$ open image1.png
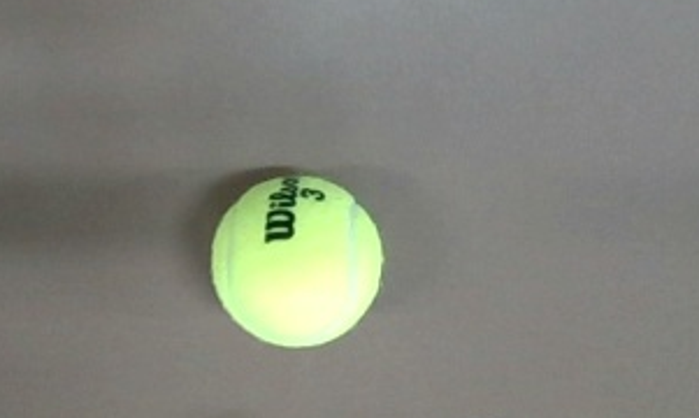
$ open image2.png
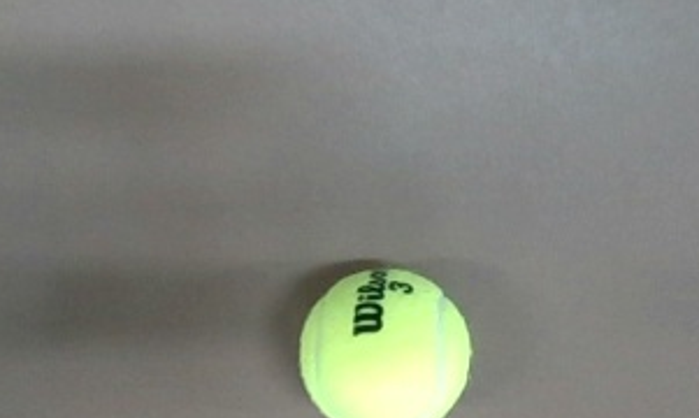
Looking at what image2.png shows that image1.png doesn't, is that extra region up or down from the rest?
up

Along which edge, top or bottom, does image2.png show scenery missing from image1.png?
top

